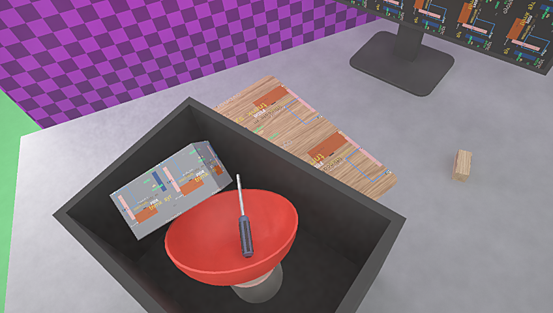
**Report the depth value at the block at (462, 165). (in cm) Tell me briefly.**
The camera is separated from the block at (462, 165) by 65.8 cm.

**How far apart are the bowl at (220, 240) and the screwdriver at (244, 227) in real space, point to point (cm)? Tell me briefly.**
The 3D distance between the bowl at (220, 240) and the screwdriver at (244, 227) comes to 5.5 cm.

**Is it the case that the monitor at (457, 23) is closer to the camera than the spot at pixel (372, 244)? Yes or no?**
No.

**distance the block at (462, 165) and the monitor at (457, 23)
(in cm) Tell me briefly.**
A string stretched from the block at (462, 165) to the monitor at (457, 23) would measure 29.8 cm.

